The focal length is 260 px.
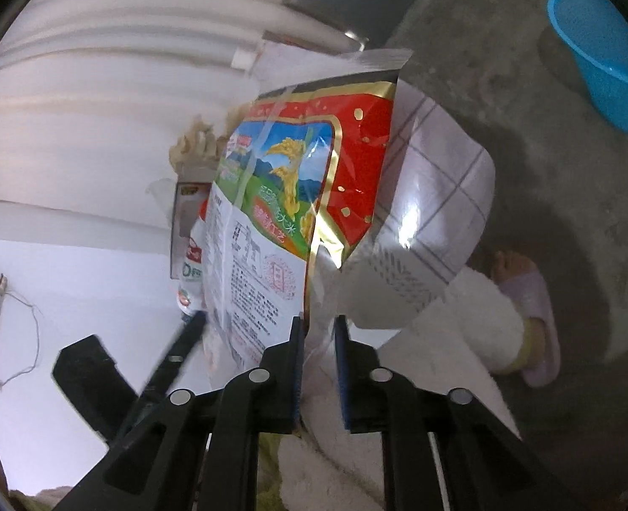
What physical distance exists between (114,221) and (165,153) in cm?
58.6

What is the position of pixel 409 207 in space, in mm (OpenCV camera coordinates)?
(38, -19, 97)

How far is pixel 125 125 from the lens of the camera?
33.58 inches

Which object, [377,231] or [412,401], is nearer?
[412,401]

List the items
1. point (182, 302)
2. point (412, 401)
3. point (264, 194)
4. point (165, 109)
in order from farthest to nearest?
1. point (165, 109)
2. point (182, 302)
3. point (264, 194)
4. point (412, 401)

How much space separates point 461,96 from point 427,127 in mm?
561

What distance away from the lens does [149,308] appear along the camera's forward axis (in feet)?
4.927

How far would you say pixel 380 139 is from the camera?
95mm

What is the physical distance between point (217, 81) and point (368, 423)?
1.201 metres

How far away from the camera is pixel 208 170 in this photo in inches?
13.49

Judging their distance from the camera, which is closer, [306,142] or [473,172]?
[473,172]

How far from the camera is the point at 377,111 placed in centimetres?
9.2

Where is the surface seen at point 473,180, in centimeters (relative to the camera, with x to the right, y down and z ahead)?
(6.3, -3.0, 8.6)

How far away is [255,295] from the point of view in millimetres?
153

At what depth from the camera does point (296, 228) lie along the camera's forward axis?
4.76 inches

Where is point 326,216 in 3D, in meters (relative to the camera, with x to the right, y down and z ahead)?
(0.005, -0.016, 0.109)

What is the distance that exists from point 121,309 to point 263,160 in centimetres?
180.0

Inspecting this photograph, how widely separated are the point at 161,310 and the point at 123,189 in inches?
34.28

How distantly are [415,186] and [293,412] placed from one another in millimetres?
91

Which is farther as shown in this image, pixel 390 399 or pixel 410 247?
pixel 410 247

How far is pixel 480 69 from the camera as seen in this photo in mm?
388

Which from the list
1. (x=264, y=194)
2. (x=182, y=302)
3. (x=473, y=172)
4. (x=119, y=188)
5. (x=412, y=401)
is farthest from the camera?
(x=119, y=188)

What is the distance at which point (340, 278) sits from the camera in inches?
4.36
